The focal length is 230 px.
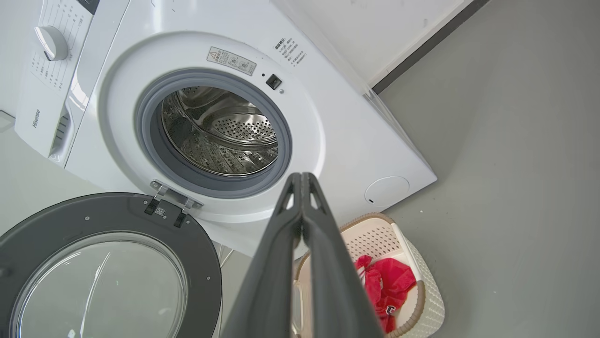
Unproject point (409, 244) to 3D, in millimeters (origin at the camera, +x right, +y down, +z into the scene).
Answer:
(206, 142, 422)

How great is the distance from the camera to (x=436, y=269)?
19.63 inches

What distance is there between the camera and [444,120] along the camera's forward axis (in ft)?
2.253

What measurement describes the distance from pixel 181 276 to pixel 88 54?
489mm

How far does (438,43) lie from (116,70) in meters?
1.051

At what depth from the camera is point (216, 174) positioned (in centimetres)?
66.2

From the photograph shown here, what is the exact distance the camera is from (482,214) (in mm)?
487

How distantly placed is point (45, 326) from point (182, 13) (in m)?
0.595

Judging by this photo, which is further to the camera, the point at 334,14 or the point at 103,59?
the point at 334,14

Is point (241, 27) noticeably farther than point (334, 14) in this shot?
No

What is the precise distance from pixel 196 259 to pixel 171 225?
10.6cm

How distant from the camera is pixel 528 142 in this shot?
488 mm

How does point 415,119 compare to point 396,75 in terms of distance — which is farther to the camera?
point 396,75

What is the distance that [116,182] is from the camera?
0.567 metres

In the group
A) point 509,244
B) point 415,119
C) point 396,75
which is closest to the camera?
point 509,244

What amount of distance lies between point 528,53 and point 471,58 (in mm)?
161

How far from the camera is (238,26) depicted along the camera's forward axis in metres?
0.356

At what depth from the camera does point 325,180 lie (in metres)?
0.561

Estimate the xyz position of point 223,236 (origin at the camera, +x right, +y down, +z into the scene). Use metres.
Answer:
(-0.226, 0.214, 0.713)

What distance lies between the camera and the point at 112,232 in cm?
48.9

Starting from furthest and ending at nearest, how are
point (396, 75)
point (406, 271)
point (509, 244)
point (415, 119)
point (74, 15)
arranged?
point (396, 75) > point (415, 119) > point (406, 271) > point (509, 244) > point (74, 15)

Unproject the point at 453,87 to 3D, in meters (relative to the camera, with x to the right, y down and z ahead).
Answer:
(0.500, -0.254, 0.727)

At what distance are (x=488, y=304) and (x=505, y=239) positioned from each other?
0.412ft
